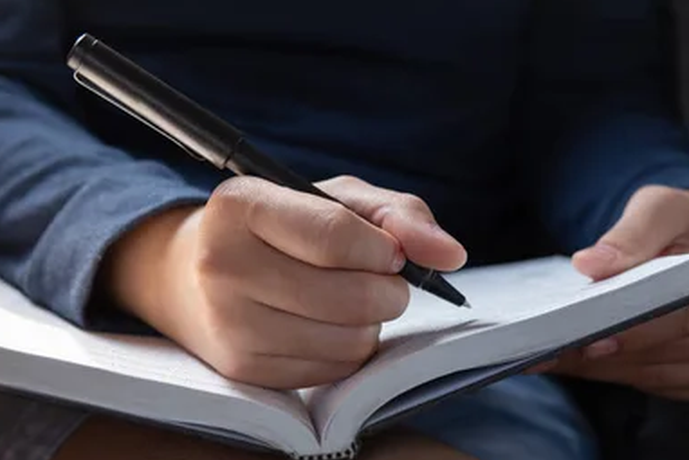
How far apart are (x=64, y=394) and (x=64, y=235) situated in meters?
0.12

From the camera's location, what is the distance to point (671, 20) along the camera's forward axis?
0.86 meters

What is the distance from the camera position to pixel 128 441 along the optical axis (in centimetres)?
58

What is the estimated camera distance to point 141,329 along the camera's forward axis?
602 millimetres

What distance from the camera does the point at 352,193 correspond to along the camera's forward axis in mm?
567

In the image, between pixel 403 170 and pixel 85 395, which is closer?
pixel 85 395

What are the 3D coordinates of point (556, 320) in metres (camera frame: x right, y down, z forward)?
(0.09, 0.04, 0.52)

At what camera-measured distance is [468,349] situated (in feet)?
1.68

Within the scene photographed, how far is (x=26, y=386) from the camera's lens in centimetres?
50

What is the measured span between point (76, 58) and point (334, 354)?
0.57ft

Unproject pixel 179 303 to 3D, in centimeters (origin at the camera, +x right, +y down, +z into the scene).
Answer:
(-8, 3, 57)

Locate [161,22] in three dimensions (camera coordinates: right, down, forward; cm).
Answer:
(-12, -13, 78)

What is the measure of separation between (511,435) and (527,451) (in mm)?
14

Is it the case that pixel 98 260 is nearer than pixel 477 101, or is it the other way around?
pixel 98 260

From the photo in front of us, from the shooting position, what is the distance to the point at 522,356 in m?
0.52

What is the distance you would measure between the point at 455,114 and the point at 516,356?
323mm

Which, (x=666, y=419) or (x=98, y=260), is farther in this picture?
(x=666, y=419)

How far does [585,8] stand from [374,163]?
0.19 meters

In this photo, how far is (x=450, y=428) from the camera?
2.09 feet

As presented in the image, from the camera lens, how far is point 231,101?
79 cm

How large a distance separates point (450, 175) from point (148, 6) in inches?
9.0
